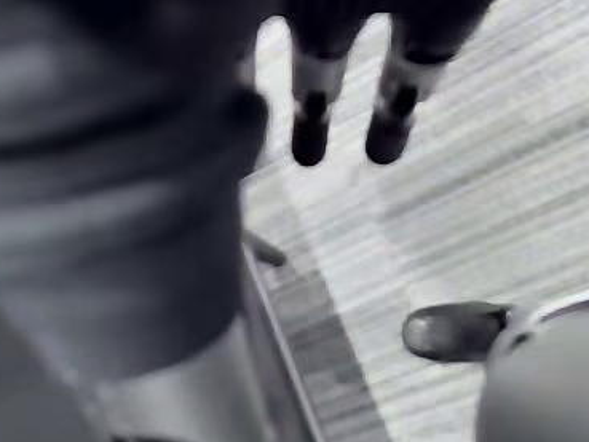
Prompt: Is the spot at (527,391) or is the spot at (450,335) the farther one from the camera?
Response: the spot at (450,335)

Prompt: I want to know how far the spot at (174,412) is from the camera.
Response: 66 millimetres

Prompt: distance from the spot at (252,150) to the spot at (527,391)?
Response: 104 millimetres

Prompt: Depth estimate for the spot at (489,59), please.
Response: 608 millimetres

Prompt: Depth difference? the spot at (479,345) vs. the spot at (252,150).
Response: 492 millimetres

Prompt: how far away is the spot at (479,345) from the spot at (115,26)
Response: 585 millimetres

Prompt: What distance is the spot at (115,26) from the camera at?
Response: 43 millimetres

